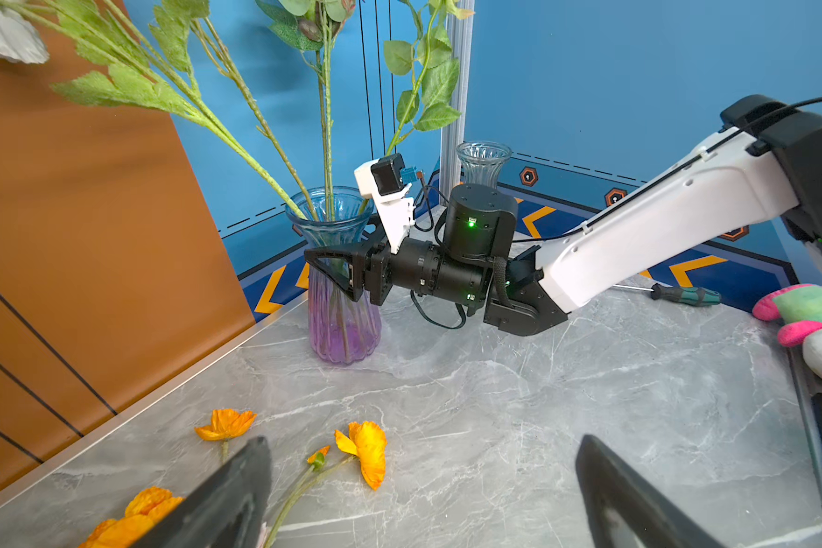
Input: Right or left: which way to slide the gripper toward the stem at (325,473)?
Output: left
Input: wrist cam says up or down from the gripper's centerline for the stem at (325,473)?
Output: down
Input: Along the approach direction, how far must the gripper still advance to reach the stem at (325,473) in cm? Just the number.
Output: 15.3
